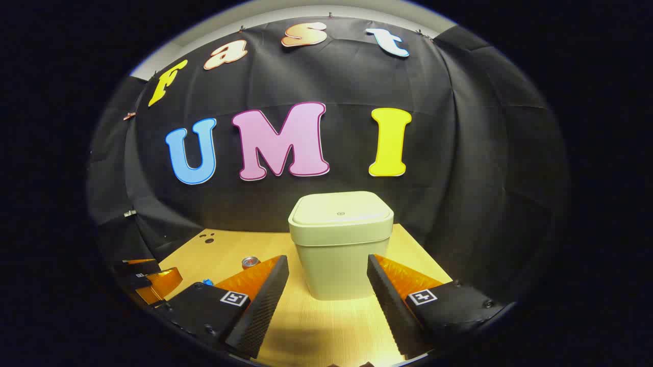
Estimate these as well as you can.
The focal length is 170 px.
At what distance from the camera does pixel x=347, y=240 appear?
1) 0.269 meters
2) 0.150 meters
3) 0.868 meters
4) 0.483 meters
1) 0.269 meters
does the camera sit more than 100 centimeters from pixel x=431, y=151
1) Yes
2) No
2) No
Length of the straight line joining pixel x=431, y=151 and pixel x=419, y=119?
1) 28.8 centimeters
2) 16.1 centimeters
2) 16.1 centimeters
